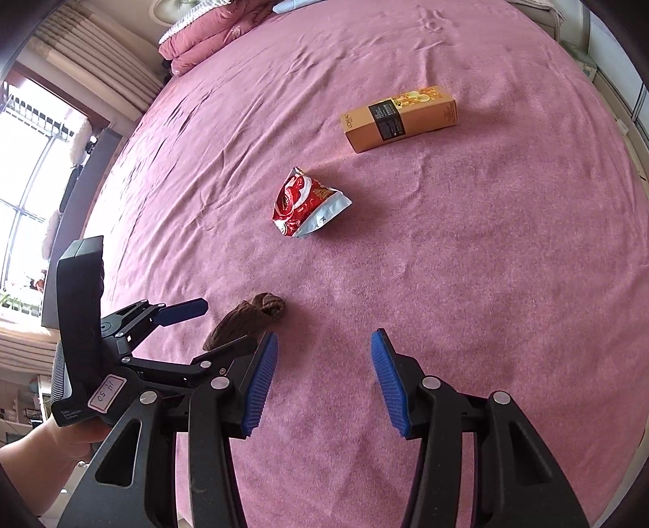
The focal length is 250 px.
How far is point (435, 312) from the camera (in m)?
0.183
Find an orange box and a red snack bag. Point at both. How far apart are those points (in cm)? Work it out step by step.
Orange box: at (422, 111), depth ~ 19.9 cm
Red snack bag: at (305, 206), depth ~ 23.1 cm
Difference in the image plane ~ 15.5 cm
Depth difference = 23.1 - 19.9 = 3.2 cm
Distance = sqrt(difference in the image plane**2 + depth difference**2) = sqrt(15.5**2 + 3.2**2) = 15.8 cm
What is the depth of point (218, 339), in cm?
22.0
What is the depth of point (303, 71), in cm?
36.0
